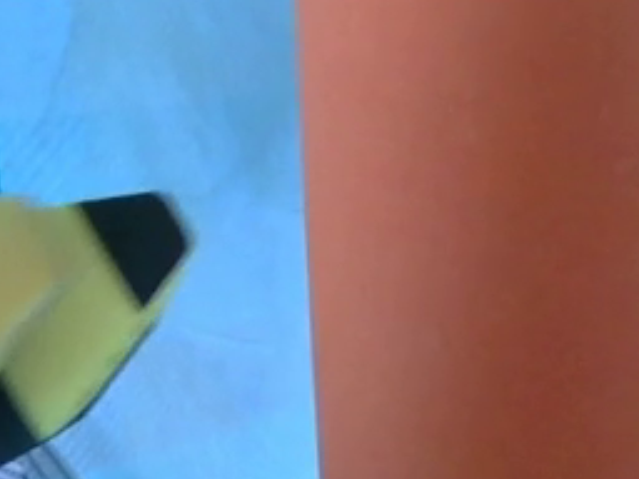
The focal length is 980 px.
Q: What's the distance from my viewpoint to the paper located at <522, 223>?
A: 57 millimeters
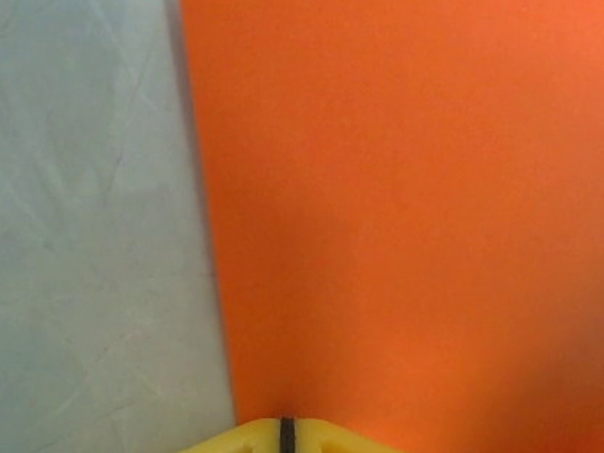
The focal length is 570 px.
Q: What's the distance from my viewpoint to the rectangle located at <434, 205>?
A: 94 millimeters
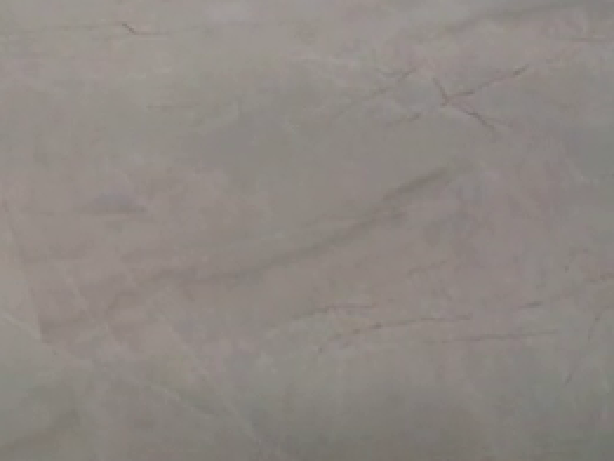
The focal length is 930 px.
Q: What's the distance from my viewpoint to the spot at pixel <90, 271>?
A: 201 millimeters
